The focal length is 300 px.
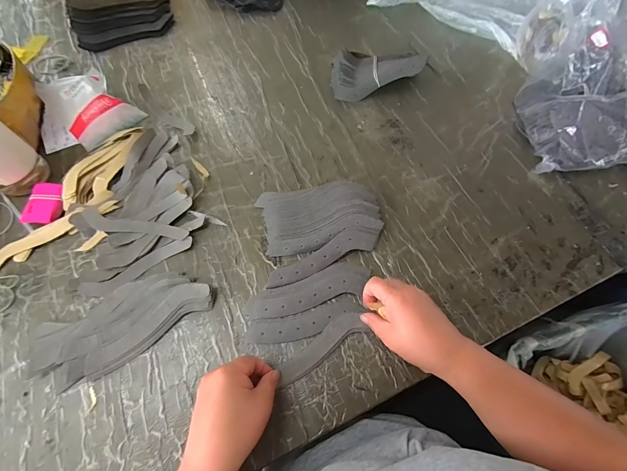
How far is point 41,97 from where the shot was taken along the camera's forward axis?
0.531 metres

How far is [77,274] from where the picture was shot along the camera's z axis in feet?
1.370

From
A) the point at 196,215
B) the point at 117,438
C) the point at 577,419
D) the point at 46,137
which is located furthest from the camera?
the point at 46,137

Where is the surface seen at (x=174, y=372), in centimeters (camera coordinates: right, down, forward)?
(-17.3, 17.0, 36.9)

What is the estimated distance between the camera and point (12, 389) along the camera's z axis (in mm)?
358

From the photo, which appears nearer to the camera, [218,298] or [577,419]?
[577,419]

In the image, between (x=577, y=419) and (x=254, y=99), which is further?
(x=254, y=99)

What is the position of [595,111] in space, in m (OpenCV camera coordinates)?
(0.419, -0.184, 0.444)

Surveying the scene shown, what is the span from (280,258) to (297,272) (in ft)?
0.120

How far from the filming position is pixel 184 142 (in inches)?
20.74

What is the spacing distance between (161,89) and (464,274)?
2.085 ft

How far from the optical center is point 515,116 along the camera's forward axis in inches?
21.65

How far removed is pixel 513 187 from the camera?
0.486 meters

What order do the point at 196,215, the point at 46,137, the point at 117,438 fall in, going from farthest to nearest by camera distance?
the point at 46,137 → the point at 196,215 → the point at 117,438

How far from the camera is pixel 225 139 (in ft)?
1.752

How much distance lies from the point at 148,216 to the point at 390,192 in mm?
379

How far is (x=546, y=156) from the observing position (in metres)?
0.484

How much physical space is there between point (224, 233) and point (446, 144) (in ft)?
1.352

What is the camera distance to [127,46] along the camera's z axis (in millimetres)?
634

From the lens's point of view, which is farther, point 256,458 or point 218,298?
point 218,298

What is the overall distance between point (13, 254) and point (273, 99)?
482 millimetres

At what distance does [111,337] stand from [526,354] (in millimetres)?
597

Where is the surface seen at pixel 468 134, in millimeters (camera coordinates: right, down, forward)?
(281, -183, 542)
